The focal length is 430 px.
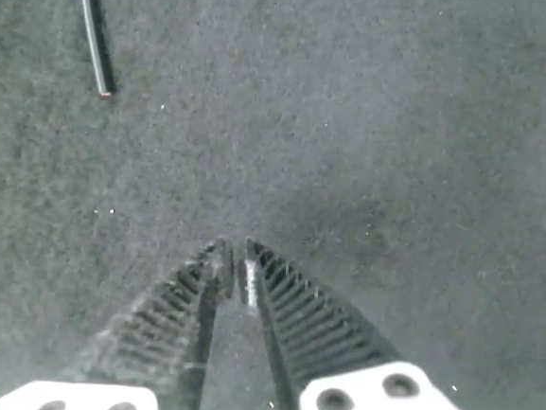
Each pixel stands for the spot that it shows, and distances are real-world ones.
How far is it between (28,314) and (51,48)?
91 mm

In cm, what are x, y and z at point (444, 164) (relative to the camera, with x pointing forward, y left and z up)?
(16.6, -6.6, 1.6)

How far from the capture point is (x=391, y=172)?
0.164 metres

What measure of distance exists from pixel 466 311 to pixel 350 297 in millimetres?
50

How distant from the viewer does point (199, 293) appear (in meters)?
0.105

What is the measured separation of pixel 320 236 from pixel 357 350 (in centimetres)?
7.7

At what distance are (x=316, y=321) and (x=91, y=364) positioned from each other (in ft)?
0.152

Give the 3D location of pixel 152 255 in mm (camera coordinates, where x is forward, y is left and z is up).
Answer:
(155, 43, -18)

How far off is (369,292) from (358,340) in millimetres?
82

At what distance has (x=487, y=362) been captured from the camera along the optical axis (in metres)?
0.182

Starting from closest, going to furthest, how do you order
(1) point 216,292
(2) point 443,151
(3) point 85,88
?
(1) point 216,292, (3) point 85,88, (2) point 443,151

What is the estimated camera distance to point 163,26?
0.144 meters

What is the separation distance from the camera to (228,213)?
0.157 metres

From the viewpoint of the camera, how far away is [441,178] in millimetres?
167

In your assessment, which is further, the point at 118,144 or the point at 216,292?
the point at 118,144

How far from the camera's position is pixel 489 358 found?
0.181m

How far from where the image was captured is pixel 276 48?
151 mm

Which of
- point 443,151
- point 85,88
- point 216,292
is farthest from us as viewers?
point 443,151

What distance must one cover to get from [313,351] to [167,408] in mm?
30

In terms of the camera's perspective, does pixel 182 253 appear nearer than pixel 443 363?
Yes

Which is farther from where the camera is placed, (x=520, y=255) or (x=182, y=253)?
(x=520, y=255)

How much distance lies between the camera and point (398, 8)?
0.156 metres

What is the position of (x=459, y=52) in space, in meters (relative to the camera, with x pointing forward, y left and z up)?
(0.161, -0.070, 0.057)
